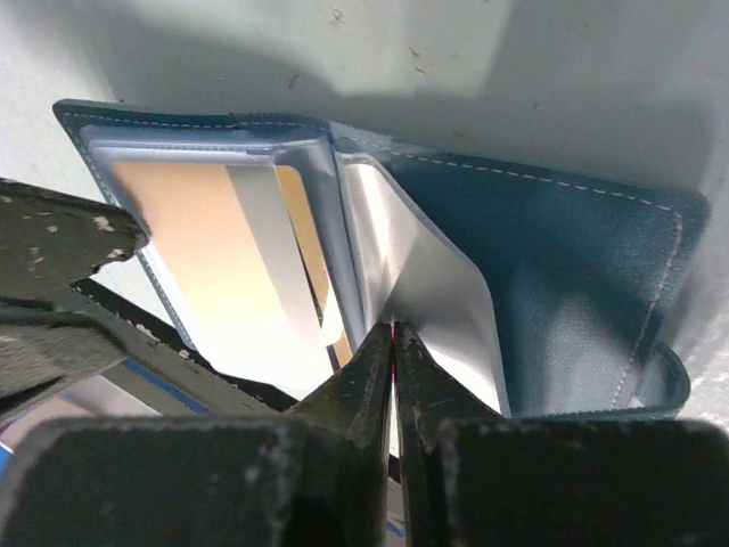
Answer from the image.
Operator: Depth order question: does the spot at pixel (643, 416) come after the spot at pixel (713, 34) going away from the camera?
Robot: yes
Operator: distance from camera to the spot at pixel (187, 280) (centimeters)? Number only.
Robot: 15.4
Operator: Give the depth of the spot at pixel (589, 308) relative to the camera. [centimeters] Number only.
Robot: 10.1
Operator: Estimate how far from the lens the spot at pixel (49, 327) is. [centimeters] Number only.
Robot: 9.8
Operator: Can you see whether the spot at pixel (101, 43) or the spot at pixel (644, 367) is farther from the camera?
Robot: spot at pixel (101, 43)
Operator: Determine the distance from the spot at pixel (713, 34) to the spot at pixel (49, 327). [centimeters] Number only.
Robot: 12.3
